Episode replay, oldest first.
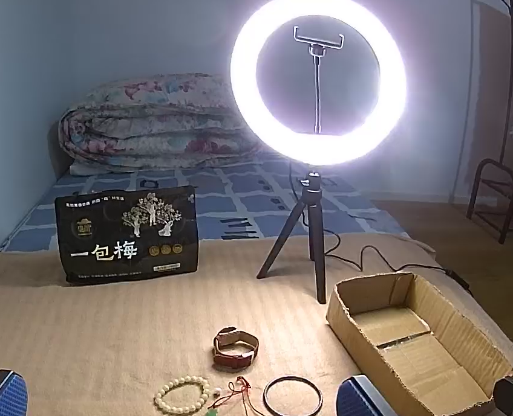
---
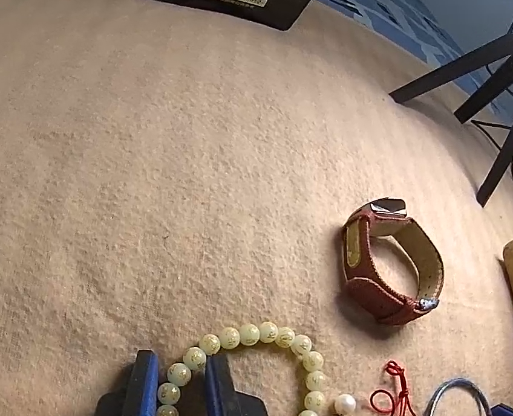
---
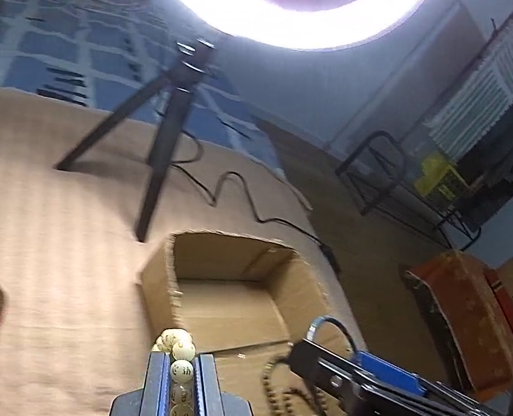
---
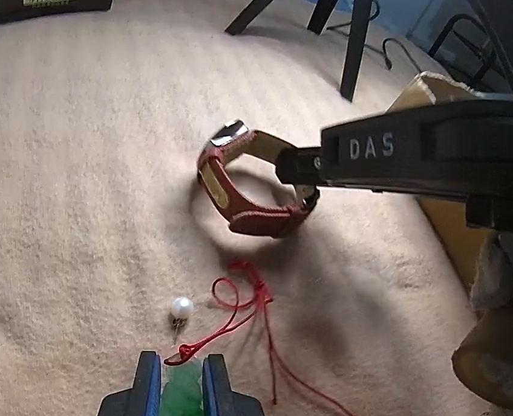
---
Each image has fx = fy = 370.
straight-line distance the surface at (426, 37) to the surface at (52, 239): 92.1 in
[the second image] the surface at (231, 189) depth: 6.4 in
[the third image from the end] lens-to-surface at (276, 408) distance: 4.6 in
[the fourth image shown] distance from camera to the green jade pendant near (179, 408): 4.1 in
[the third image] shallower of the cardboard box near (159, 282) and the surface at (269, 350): the cardboard box near (159, 282)
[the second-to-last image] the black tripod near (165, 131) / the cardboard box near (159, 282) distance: 5.8 in
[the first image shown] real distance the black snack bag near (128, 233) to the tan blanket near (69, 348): 8.6 in
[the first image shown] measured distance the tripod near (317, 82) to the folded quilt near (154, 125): 32.5 in
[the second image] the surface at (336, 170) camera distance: 8.0 in
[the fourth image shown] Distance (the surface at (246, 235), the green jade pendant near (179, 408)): 3.5 in
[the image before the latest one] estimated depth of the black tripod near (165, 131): 13.3 in
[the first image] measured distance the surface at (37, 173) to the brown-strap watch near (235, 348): 35.1 in
